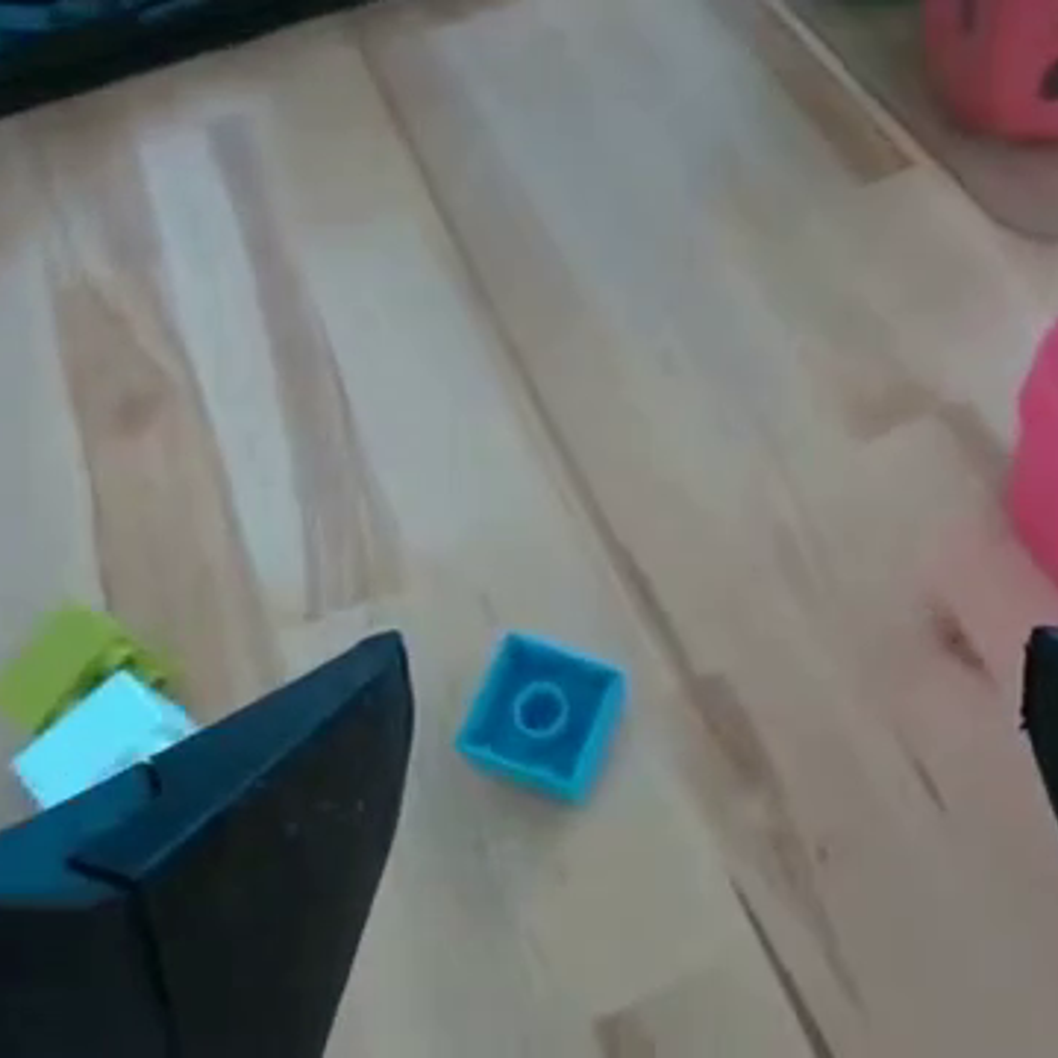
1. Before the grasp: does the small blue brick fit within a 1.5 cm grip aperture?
No
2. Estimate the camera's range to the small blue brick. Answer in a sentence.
The depth is 23.8 cm.
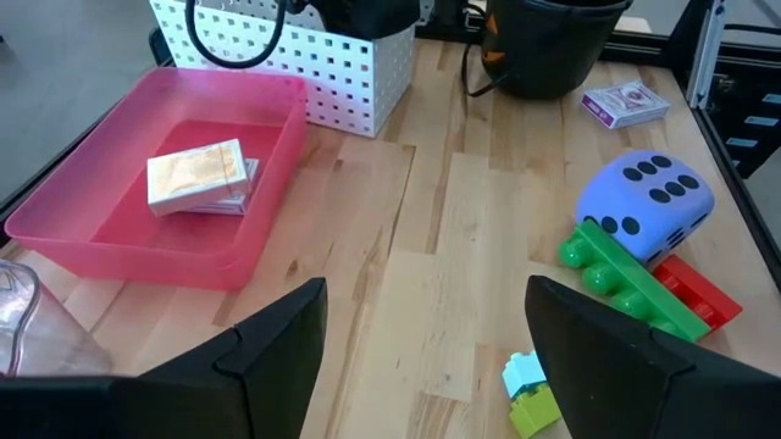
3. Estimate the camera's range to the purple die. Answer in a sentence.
The depth is 32.4 cm.
